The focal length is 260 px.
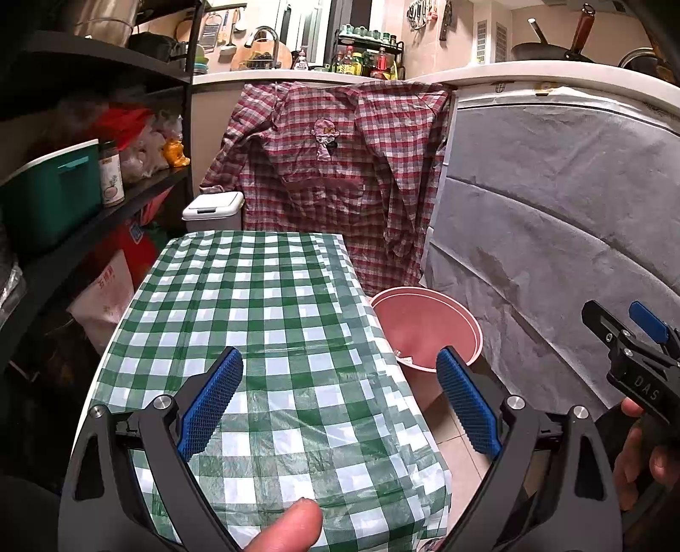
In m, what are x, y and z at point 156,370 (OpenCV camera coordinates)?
(-0.261, 0.134, 0.286)

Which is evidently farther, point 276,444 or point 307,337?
point 307,337

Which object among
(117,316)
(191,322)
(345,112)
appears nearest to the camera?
(191,322)

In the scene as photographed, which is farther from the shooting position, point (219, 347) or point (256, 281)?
point (256, 281)

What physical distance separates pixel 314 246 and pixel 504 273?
0.448m

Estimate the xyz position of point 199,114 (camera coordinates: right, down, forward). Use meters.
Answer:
(-0.538, -0.616, 0.745)

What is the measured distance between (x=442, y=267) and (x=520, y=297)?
27.3 centimetres

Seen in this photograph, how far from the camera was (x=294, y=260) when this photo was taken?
585 millimetres

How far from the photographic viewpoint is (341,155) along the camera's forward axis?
0.823 m

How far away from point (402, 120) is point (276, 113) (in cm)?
46.4

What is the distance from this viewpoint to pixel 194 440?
6.2 centimetres

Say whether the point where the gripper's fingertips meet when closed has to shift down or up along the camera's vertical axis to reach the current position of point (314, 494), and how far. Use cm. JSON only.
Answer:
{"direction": "down", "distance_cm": 18.5}

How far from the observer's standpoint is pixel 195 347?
13.27 inches

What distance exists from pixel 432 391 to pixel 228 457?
37.6 cm

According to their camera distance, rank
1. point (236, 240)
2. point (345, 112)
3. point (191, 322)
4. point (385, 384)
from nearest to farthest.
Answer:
point (385, 384) < point (191, 322) < point (236, 240) < point (345, 112)

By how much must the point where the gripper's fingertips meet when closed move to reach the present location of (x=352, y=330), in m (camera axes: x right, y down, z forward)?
(0.020, 0.051, 0.283)

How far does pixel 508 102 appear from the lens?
1.180 ft

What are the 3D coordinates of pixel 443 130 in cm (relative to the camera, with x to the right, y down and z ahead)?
(29.1, -41.5, 61.6)

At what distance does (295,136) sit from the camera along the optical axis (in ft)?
2.729

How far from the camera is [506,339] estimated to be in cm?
43.2

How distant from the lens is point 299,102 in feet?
2.540

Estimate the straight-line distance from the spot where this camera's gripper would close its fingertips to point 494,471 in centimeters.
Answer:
9.7

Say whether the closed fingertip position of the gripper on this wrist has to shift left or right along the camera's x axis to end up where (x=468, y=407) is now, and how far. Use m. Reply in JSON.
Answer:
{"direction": "right", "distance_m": 0.047}

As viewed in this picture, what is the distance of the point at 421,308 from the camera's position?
23.88 inches

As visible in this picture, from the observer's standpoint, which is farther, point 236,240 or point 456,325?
point 236,240

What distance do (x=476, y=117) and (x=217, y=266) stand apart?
690mm

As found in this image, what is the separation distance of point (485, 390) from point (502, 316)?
1.529ft
